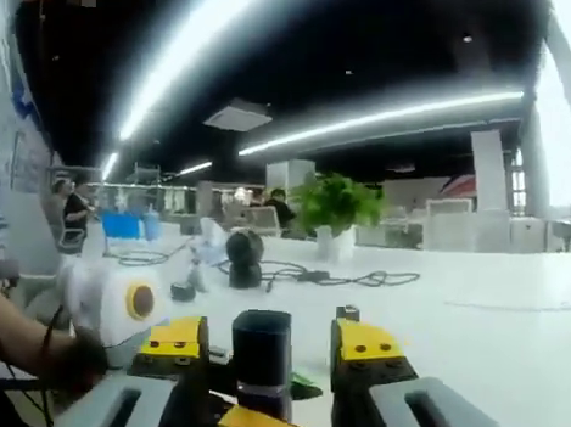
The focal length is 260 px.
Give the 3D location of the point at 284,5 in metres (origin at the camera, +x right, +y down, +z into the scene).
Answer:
(0.000, -1.767, 1.668)

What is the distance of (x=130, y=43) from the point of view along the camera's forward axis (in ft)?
6.137

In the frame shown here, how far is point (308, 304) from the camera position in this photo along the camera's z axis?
490 millimetres

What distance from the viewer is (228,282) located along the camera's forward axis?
0.631 metres

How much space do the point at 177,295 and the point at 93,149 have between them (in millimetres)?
5712

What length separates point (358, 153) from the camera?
5.007m

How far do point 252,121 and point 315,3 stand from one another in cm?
249.7

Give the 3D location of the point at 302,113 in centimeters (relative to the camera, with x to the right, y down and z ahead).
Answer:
(27.5, -156.9, 384.5)

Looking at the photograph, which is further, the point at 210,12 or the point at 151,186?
the point at 151,186

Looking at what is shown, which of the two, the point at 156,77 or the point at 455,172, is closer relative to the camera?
the point at 156,77

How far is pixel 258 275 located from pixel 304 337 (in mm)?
282

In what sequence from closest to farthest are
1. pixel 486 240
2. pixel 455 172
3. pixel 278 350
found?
pixel 278 350 → pixel 486 240 → pixel 455 172

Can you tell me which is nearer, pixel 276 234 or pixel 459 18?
pixel 459 18

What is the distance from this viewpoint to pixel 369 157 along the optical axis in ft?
16.111

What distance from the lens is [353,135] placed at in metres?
4.381

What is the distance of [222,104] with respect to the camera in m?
3.514

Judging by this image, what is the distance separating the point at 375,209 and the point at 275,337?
85.1cm

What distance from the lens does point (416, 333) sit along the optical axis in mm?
323

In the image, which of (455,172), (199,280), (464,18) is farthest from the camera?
(455,172)

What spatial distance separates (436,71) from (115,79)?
4.029 m

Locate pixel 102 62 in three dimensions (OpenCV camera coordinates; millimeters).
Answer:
(-2138, -1728, 2049)

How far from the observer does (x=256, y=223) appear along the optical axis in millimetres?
3850

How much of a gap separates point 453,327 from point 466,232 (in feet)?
3.571
